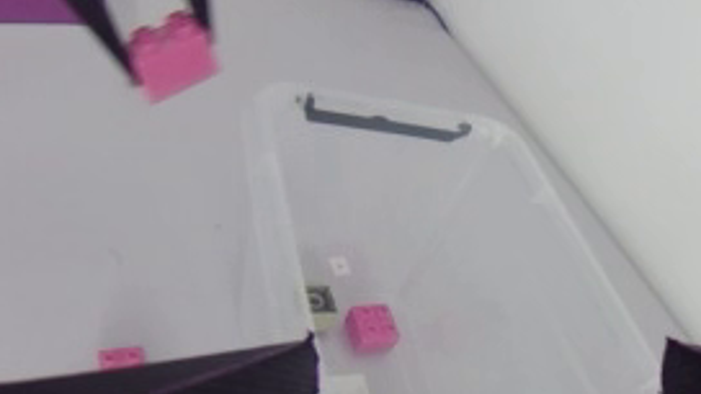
> Please tell me the depth of pixel x=612, y=318 as seen from the camera. Round it.
30 centimeters
> Kindly provide the distance between the container at x=547, y=274 and pixel x=529, y=258. Round it.
2 centimeters
> How far does the camera sit from pixel x=441, y=9? Round it.
99 centimeters
> how far behind pixel x=529, y=258, depth-wise, is pixel x=29, y=207? Round it.
7 centimeters
> Quick check: how far is pixel x=359, y=377 from pixel x=444, y=215? Round it.
14 centimeters
> Is the container at x=547, y=274 less than 60 centimeters out from the lens?
yes
> Distance of pixel x=359, y=377 from the lens? Round it.
42 centimeters
